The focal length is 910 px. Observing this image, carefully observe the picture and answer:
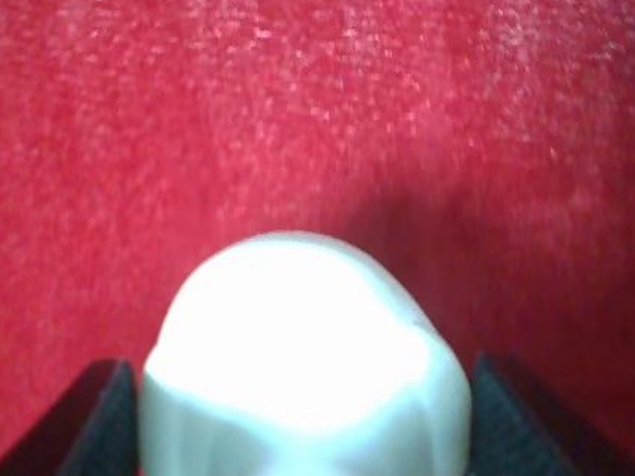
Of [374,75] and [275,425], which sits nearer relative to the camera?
[275,425]

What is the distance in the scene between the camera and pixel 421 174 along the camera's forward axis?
180mm

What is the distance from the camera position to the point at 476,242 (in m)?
0.18

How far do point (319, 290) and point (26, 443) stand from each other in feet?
0.12

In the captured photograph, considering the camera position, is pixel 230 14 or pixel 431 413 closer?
pixel 431 413

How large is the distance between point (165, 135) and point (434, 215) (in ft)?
0.18

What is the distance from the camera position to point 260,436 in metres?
0.11

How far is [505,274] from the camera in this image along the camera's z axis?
18.8cm

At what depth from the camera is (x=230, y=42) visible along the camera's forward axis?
0.17 m

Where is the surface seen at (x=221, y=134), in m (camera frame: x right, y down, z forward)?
(-0.019, -0.020, 0.175)

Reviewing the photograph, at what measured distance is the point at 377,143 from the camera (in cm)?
17.8

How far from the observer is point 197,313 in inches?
4.49

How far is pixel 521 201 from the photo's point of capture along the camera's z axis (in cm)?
18.3

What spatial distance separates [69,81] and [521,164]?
0.09m

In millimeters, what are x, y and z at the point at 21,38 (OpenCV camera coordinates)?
(-55, -37, 167)

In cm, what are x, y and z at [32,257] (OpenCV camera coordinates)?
(-5.8, 0.4, 18.4)

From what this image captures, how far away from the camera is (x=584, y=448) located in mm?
98

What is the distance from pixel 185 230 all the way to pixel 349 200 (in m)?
0.03

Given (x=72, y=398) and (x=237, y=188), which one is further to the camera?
(x=237, y=188)

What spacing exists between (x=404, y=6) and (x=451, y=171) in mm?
34
